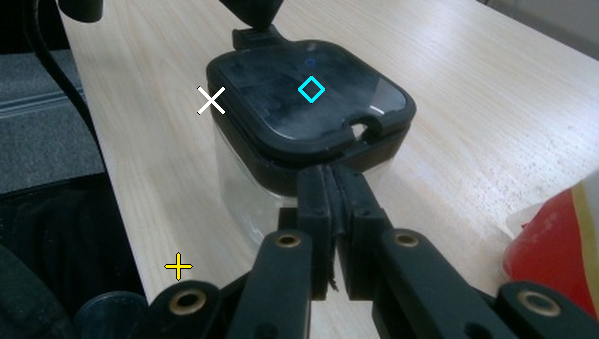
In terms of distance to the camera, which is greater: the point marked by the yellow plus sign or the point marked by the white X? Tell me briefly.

It would be the point marked by the yellow plus sign.

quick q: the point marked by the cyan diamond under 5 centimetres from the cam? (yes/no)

no

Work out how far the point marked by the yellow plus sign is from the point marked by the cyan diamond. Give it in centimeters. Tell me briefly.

My estimate is 11.4 centimetres.

